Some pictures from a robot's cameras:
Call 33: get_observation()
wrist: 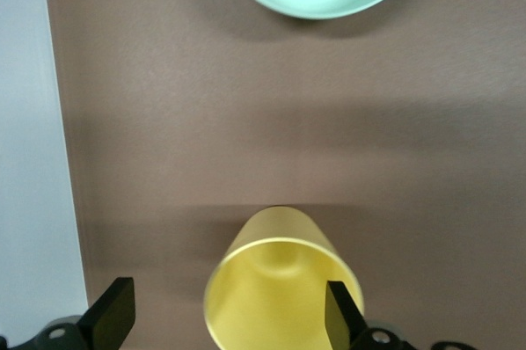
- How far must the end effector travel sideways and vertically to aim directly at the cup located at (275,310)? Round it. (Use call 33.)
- 3cm right; 3cm down
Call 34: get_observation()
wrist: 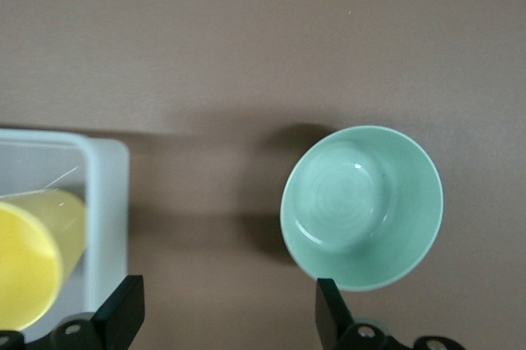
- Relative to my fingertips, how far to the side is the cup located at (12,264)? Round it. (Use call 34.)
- 16cm left
